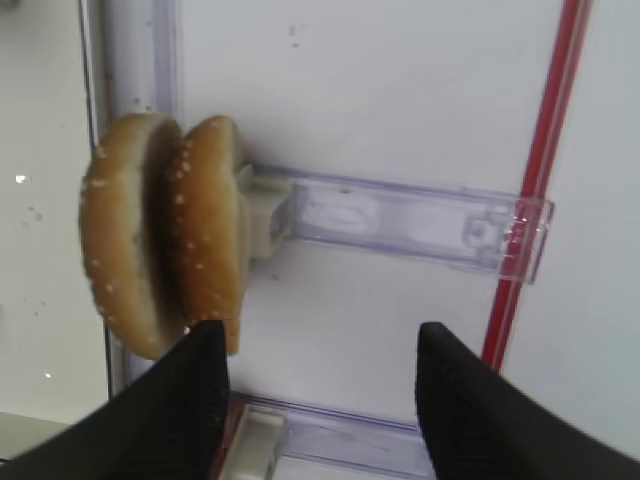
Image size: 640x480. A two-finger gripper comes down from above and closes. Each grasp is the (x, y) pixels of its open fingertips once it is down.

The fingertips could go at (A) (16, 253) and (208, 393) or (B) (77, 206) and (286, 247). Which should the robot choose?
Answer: B

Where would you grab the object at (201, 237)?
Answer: [[159, 105], [179, 342]]

